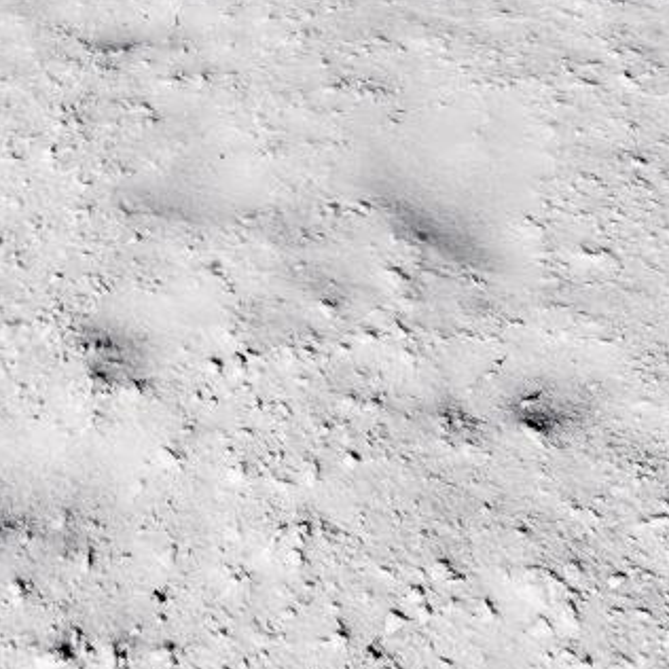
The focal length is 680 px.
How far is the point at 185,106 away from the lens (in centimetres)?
515

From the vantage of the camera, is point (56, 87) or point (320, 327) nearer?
point (320, 327)

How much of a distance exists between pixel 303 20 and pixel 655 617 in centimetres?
508

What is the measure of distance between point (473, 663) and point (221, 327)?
214 cm

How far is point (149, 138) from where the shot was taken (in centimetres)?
496

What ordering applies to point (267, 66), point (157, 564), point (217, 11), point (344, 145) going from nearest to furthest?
1. point (157, 564)
2. point (344, 145)
3. point (267, 66)
4. point (217, 11)

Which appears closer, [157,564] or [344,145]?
[157,564]

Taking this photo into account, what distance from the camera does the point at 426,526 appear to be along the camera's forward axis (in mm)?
2970

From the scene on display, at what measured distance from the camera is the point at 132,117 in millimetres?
5148

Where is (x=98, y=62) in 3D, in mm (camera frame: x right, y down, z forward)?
(-1938, -2242, 5686)

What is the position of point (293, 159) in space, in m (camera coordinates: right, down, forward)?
(-0.27, -1.18, 4.63)

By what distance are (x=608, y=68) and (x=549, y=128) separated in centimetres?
81

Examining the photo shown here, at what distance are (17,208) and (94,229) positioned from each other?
0.66 m

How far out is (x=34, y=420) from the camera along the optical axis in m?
3.61

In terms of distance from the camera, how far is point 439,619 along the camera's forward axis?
107 inches

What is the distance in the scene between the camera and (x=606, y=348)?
3.41 m

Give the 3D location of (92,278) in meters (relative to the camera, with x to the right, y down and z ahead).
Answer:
(-1.47, -0.34, 4.18)

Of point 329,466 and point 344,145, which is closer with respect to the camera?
point 329,466

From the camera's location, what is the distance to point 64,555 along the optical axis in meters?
3.13

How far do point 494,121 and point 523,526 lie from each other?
2.86 meters

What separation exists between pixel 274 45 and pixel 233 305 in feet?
8.89

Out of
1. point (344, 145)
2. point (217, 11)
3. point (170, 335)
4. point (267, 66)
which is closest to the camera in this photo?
point (170, 335)

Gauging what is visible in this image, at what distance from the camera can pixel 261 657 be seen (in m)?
2.74
